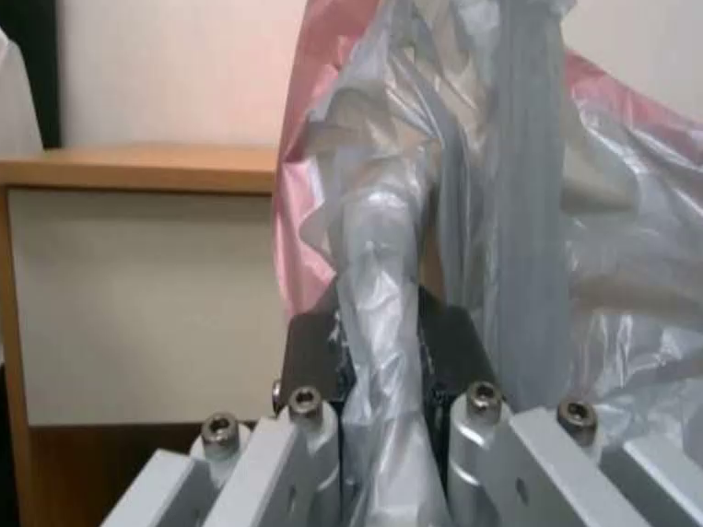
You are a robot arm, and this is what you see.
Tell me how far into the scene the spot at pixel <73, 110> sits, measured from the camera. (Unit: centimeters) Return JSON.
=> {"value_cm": 61.8}
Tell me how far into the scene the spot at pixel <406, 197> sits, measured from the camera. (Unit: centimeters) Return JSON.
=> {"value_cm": 14.3}
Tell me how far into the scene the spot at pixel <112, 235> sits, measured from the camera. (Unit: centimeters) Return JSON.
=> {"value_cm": 34.8}
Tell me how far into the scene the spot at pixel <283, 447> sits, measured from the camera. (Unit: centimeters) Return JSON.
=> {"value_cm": 8.4}
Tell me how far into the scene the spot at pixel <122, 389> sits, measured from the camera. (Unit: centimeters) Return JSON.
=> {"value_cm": 37.5}
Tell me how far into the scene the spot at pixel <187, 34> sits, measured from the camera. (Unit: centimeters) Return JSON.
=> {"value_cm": 60.5}
